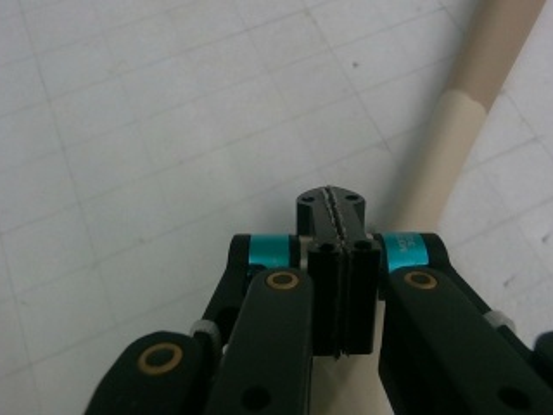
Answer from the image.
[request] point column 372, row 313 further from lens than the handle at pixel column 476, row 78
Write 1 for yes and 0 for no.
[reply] 0
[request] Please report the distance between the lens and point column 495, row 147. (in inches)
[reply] Around 4.7 in.
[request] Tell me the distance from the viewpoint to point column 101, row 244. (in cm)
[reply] I'd say 11.0 cm.
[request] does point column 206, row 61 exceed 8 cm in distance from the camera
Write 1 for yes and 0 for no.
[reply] 1
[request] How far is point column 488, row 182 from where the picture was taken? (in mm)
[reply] Point column 488, row 182 sits about 115 mm away.
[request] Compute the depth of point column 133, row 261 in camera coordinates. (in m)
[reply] Point column 133, row 261 sits about 0.109 m away.
